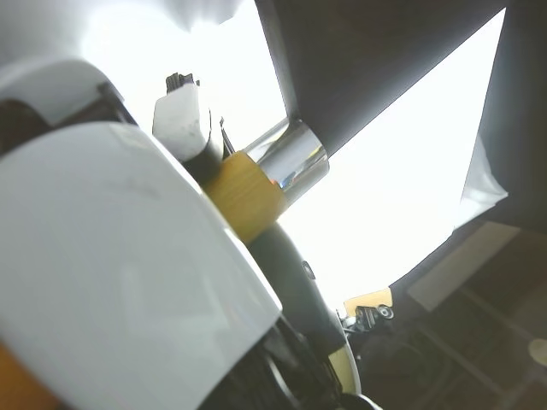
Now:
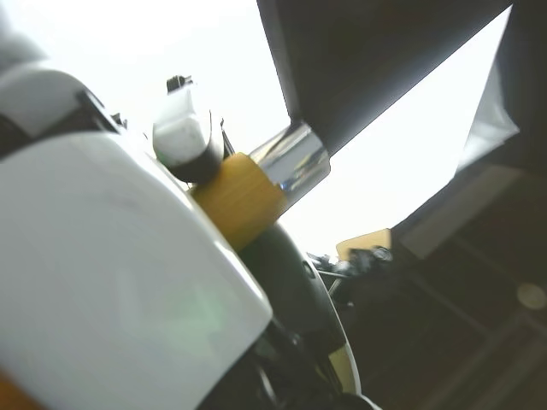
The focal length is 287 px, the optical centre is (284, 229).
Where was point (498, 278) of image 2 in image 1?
[509, 331]
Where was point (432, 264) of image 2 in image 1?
[440, 315]
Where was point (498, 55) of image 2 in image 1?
[480, 136]
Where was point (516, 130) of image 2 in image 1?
[505, 194]
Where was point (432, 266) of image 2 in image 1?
[440, 317]
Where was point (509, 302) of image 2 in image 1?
[524, 359]
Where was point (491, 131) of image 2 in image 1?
[481, 195]
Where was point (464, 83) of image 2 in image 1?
[453, 158]
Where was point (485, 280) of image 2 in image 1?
[496, 334]
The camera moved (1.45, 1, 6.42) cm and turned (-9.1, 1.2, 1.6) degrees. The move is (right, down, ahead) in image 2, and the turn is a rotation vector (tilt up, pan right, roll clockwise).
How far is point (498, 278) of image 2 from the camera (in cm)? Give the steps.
Match in image 1: (509, 331)
Lens distortion: too large to triangulate
Depth by eye ≈ 184.0 cm
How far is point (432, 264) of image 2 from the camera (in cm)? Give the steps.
Match in image 1: (440, 315)
Lens distortion: small
Without the rotation = (440, 315) rotated by (9.1, -1.2, -1.6) degrees = (429, 262)
Shift in x = 429 - 432 = -3 px, too small to triangulate
Depth by eye ≈ 200.7 cm
